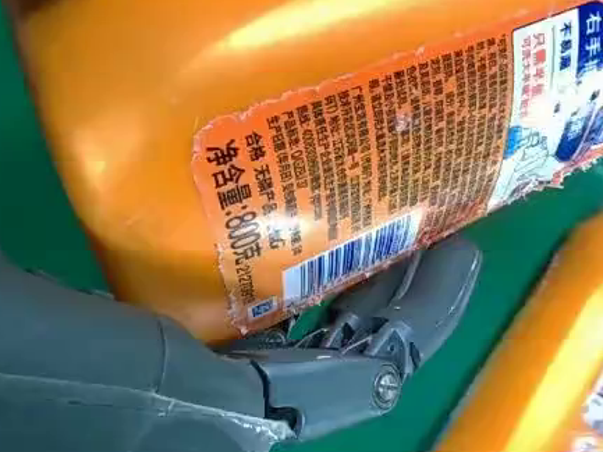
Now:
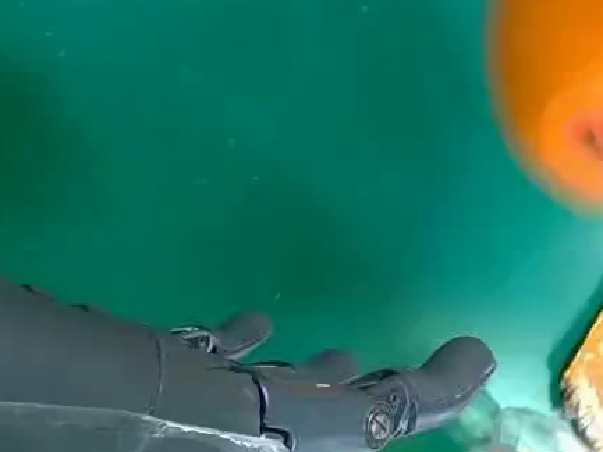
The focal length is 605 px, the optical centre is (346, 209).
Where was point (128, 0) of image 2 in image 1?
out of view
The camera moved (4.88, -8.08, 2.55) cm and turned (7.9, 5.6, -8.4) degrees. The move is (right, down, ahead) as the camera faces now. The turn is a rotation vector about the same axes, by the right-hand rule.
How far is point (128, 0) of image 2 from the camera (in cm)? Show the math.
Same point in image 1: out of view, so can't triangulate
Depth by eye ≈ 18.1 cm
